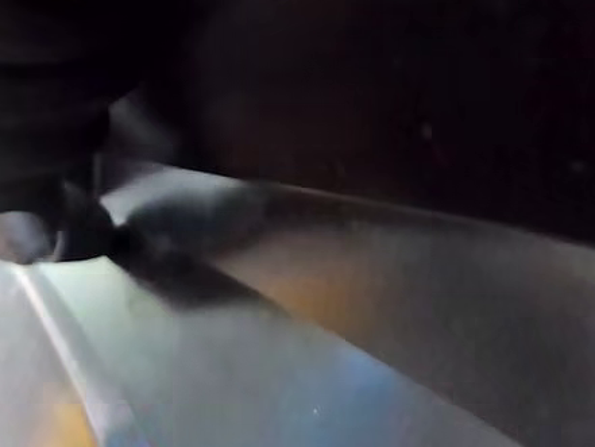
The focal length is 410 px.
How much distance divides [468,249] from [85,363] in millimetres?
96

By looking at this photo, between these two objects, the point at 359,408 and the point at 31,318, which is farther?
the point at 31,318

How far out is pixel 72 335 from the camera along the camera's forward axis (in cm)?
11.0

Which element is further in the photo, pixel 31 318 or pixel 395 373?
pixel 31 318

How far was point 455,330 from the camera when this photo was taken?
0.065 m

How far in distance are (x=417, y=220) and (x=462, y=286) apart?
0.51 inches

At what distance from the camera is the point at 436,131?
66 mm

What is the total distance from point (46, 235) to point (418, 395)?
0.081 m

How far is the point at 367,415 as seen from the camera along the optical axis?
64 mm

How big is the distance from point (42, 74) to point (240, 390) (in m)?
0.064

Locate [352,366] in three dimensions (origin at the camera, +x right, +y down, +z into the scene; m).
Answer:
(0.009, 0.024, 0.069)

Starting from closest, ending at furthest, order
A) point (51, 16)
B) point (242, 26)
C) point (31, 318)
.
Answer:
point (51, 16) < point (242, 26) < point (31, 318)

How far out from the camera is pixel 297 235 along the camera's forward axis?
0.085m

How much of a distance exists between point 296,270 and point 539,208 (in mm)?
42

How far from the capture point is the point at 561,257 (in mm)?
62

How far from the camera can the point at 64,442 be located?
0.094 meters

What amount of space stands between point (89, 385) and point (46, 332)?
0.032 m

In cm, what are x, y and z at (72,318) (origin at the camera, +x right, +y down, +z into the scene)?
(-6.6, 2.8, 11.2)

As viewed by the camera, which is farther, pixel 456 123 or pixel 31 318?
pixel 31 318

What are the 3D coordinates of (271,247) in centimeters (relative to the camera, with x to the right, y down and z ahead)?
(-0.6, 0.5, 8.6)

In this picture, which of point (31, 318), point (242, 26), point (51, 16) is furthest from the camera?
point (31, 318)

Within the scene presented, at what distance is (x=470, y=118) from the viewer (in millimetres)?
63

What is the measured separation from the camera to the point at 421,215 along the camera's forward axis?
74 millimetres
